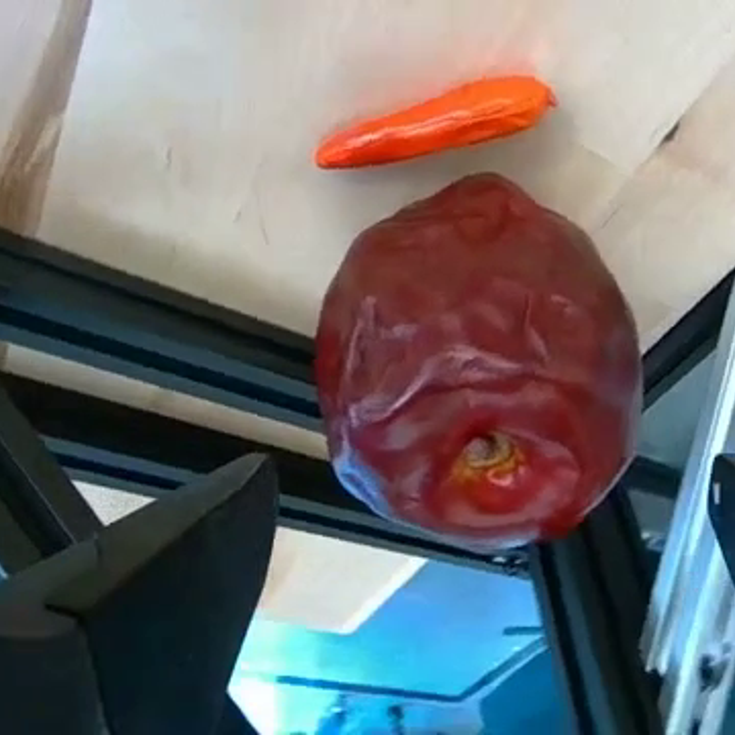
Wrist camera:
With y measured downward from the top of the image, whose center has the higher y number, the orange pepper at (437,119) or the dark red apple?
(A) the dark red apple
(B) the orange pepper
A
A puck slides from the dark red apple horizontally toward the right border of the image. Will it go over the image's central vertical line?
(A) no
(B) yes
A
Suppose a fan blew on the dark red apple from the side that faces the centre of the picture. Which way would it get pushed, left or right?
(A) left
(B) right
B
